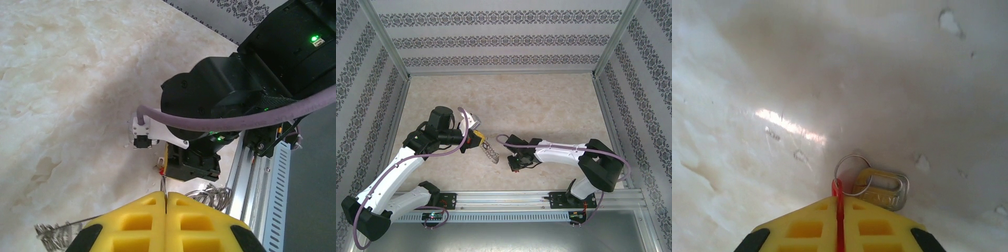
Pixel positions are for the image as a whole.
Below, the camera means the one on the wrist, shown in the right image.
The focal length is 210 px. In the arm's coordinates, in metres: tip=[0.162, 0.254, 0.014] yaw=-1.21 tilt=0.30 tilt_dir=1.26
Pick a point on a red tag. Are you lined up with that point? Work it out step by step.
Red tag: at (838, 188)
Spot straight below the gripper: (844, 198)
Gap right in the picture ≈ -0.002 m
Gap up in the picture ≈ 0.007 m
Picture right, in the arm's axes = (cos(yaw), sin(yaw)) = (cos(-1.21), sin(-1.21)) = (0.353, -0.936)
Picture up, in the arm's axes = (-sin(yaw), cos(yaw)) = (0.936, 0.353)
Move = gap right × picture right + gap up × picture up = -0.002 × (0.353, -0.936) + 0.007 × (0.936, 0.353) = (0.006, 0.004) m
New position = tip + move = (0.162, 0.254) + (0.006, 0.004) = (0.168, 0.258) m
Distance to move = √(0.006² + 0.004²) = 0.007 m
Lined up (within 0.02 m)? 0.007 < 0.02, so yes
